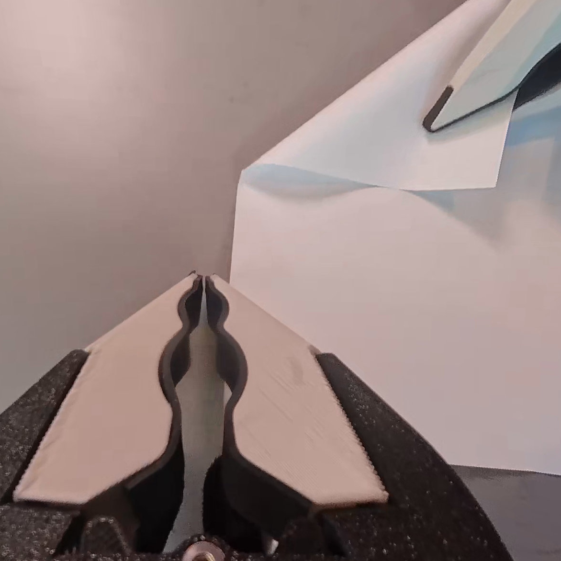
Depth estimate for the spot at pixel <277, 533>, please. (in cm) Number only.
6.9

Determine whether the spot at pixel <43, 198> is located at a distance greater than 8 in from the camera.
no

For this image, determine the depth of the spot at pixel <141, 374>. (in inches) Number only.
3.3

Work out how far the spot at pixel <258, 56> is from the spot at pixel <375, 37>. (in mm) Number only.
52

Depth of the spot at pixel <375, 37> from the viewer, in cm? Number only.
19.1

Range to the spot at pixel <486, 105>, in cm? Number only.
16.9

